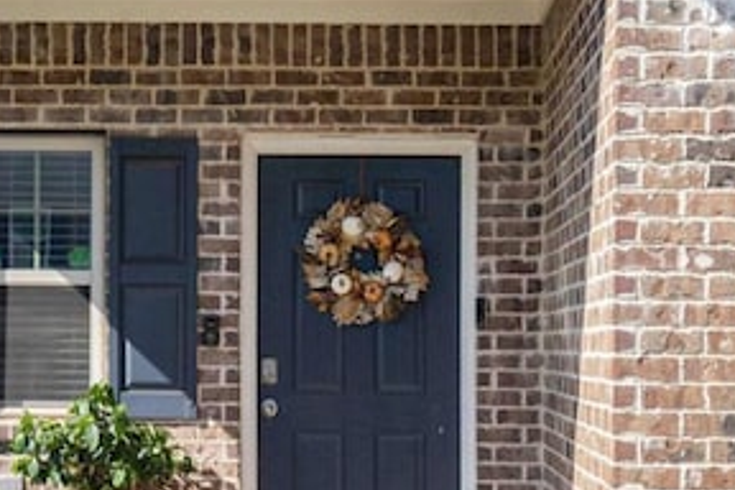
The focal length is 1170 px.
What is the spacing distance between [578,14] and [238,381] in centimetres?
211

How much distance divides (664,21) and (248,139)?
2.19m

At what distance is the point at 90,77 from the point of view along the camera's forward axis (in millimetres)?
5257

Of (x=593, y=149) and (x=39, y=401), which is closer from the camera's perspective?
(x=593, y=149)

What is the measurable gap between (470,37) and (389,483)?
2007 mm

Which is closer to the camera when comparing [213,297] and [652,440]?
[652,440]

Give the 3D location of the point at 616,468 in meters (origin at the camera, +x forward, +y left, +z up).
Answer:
(3.49, -0.75, -0.67)

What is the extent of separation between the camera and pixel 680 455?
3486mm

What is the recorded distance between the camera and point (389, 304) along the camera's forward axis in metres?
5.20

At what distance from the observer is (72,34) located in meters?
5.27

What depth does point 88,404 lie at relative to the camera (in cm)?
491

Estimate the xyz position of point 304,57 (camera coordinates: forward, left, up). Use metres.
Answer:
(5.26, 0.28, 0.82)

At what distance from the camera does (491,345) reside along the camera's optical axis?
204 inches

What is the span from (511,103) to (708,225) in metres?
1.81

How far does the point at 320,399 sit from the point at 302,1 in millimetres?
1741

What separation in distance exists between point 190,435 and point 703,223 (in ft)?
8.32

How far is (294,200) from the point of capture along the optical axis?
5.31 m

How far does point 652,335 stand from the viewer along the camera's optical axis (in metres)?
3.53

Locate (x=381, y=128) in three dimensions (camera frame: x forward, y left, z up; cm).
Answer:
(523, -6, 51)

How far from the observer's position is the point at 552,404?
4848 mm
